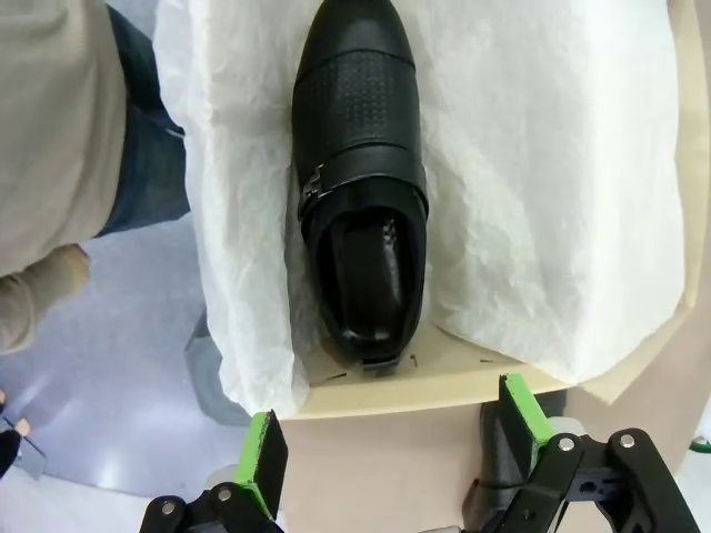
1. Does the camera see the spot at x=454, y=307 at a greater distance than the spot at x=102, y=446?
No.
2. How much more remote from the camera is the spot at x=343, y=448 than the spot at x=210, y=506? Answer in a sentence.
Depth difference is 12.0 inches.
3. Is the spot at x=511, y=315 set back farther from the camera than the spot at x=74, y=499?
No.
4. Estimate the true distance between the spot at x=454, y=307 and the spot at x=210, y=506. Tell me briefly.
roughly 9.2 inches
5. Need depth of the spot at x=564, y=373 from the camera. Tell me briefly.
Somewhere near 9.3 inches.
6. Next, the distance between the spot at x=102, y=446 and the spot at x=564, y=373. Tell me briefly.
Estimated: 76.3 inches.
